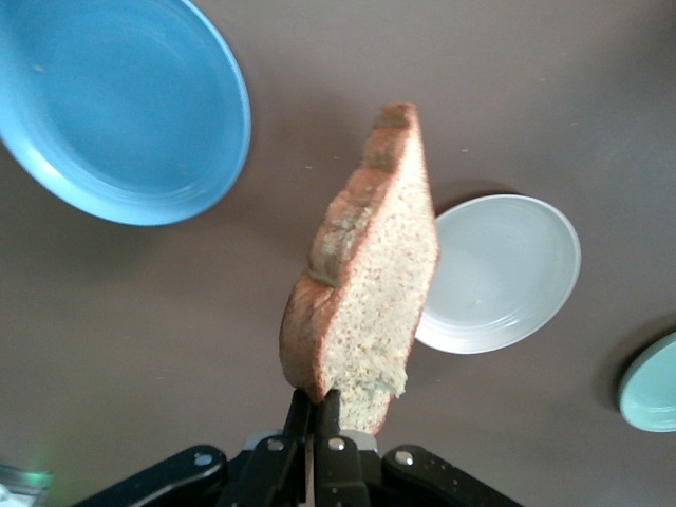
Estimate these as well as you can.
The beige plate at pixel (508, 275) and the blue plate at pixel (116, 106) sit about 414 mm from each other.
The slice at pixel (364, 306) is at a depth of 160 mm.
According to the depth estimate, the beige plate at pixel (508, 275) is 451 mm from the camera.
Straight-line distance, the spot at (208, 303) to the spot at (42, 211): 177 mm.
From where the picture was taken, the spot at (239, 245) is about 413 mm away.
